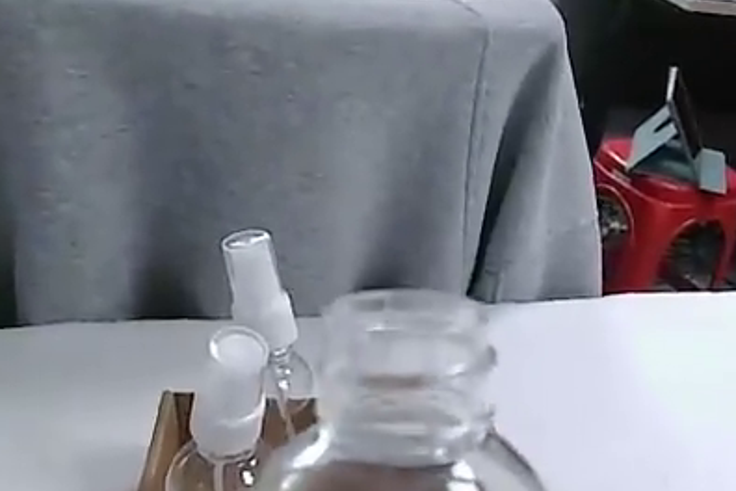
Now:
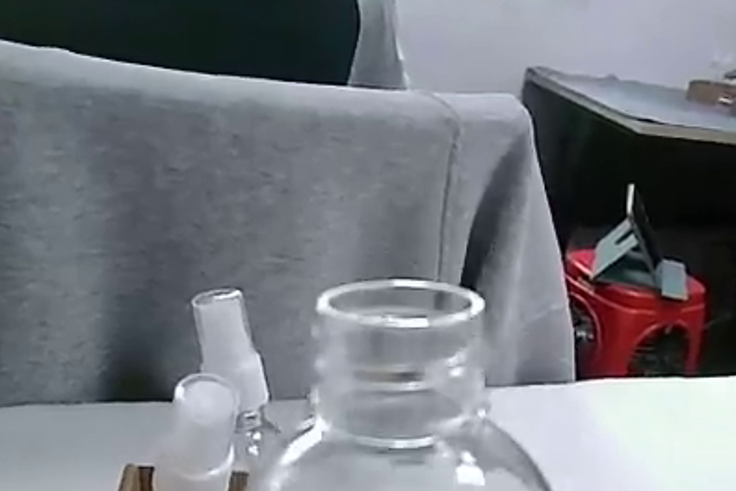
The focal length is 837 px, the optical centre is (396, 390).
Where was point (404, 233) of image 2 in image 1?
[431, 148]
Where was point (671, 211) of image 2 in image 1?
[716, 94]
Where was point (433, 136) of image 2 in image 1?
[462, 48]
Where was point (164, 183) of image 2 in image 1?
[189, 101]
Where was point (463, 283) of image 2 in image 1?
[491, 198]
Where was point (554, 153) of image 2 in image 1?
[593, 27]
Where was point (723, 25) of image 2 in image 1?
out of view
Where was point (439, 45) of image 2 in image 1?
out of view
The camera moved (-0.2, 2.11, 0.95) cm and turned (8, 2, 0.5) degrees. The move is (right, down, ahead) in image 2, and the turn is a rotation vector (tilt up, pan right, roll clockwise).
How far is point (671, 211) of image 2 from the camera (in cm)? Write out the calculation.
Match in image 1: (716, 94)
Lens distortion: small
With the camera's turn undone = (716, 94) rotated by (-8, -2, -0.5) degrees = (670, 220)
Shift in y = 220 - 211 = 9 px, too small to triangulate
Estimated depth ≈ 201.3 cm
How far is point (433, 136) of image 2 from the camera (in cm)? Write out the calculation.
Match in image 1: (462, 48)
Lens distortion: small
With the camera's turn undone = (462, 48) rotated by (-8, -2, -0.5) degrees = (428, 178)
Shift in y = 178 - 136 = 42 px
Pixels from centre = 178 - 390 = -212 px
Depth = (focal length * move down - pixels from centre * move ahead) / shift = (837 * 2.11 - (-212) * 0.95) / 42 = (1766.07 - (-201.4)) / 42 = 1967.47 / 42 = 46.8 cm
